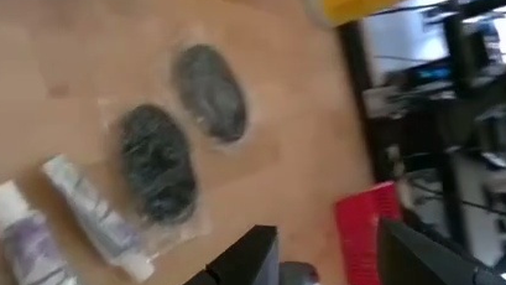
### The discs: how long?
9.5 centimetres

